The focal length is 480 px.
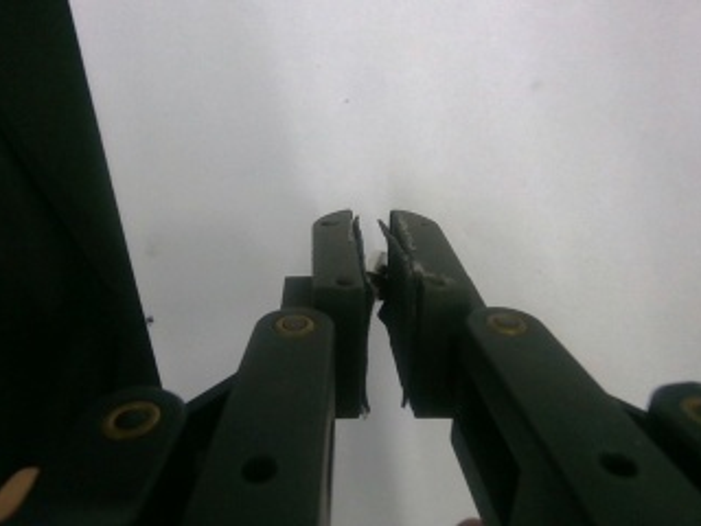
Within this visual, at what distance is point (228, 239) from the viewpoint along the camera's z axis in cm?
13.1

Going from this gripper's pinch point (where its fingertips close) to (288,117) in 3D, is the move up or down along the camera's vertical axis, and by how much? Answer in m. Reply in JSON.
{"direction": "up", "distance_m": 0.046}

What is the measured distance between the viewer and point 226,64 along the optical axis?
0.129 m

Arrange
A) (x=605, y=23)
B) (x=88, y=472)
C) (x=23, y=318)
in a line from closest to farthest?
(x=88, y=472), (x=605, y=23), (x=23, y=318)

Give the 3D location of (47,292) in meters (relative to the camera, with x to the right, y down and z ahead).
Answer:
(-0.144, 0.014, 0.220)

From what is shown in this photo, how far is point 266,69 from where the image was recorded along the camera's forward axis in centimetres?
12.9

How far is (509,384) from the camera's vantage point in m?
0.063

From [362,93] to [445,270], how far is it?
6.5 centimetres

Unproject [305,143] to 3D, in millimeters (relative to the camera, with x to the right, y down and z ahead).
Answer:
(-12, -33, 130)

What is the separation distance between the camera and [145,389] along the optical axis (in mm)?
64

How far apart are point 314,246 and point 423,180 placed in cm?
4.7

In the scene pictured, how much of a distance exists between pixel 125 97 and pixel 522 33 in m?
0.109

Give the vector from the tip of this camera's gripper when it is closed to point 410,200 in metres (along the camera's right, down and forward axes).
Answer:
(0.011, -0.023, 0.017)

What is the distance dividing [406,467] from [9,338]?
0.630 ft

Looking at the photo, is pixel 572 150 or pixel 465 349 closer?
pixel 465 349

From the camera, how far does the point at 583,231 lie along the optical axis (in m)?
0.128

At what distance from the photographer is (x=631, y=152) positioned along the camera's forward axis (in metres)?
0.127

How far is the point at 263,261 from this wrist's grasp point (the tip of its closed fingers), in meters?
0.036

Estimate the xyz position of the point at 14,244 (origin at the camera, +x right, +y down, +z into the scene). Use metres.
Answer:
(-0.158, -0.009, 0.218)

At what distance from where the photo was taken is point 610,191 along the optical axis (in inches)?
5.01

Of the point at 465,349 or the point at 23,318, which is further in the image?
the point at 23,318

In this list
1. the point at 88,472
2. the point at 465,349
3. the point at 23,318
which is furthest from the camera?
the point at 23,318

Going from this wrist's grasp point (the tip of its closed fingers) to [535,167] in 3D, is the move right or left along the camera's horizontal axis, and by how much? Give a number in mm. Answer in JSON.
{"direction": "right", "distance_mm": 44}

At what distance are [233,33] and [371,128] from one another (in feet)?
0.150

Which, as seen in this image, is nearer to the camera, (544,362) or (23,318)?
(544,362)

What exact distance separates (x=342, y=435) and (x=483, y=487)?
0.067 metres

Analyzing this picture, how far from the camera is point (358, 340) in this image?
0.270 ft
